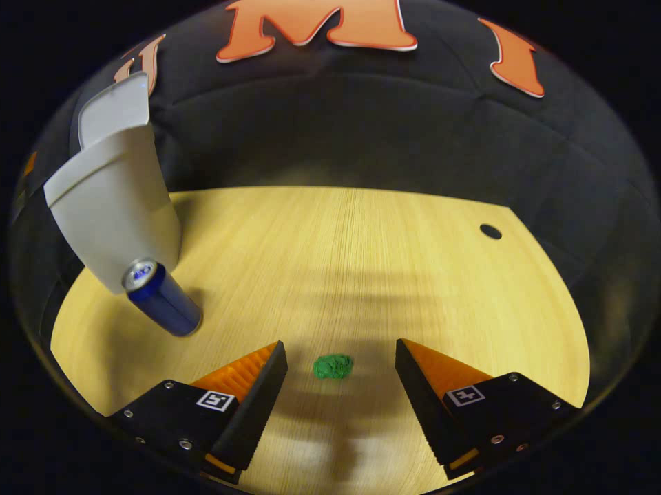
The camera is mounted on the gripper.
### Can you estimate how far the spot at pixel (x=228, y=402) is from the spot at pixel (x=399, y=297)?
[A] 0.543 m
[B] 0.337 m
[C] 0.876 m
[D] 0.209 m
[D] 0.209 m

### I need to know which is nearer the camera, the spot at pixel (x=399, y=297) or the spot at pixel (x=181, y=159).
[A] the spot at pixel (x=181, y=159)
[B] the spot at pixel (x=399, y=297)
[B] the spot at pixel (x=399, y=297)

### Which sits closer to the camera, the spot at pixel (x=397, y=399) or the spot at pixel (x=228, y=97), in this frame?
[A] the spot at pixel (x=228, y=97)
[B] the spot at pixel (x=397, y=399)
[B] the spot at pixel (x=397, y=399)

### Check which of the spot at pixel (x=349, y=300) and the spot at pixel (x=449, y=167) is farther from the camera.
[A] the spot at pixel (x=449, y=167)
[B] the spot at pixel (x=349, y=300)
[A] the spot at pixel (x=449, y=167)

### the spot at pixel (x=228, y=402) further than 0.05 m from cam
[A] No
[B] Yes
[B] Yes

